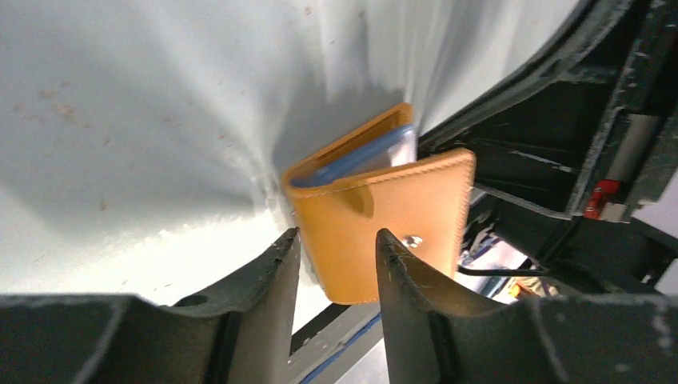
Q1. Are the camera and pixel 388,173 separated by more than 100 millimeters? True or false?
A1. true

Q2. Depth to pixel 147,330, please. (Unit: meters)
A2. 0.038 meters

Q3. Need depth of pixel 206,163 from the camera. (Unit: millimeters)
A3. 117 millimeters

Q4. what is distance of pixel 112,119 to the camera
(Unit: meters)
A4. 0.090 meters

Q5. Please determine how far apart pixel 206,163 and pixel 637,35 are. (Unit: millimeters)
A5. 154 millimeters

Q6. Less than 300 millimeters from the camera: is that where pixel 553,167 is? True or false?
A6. true

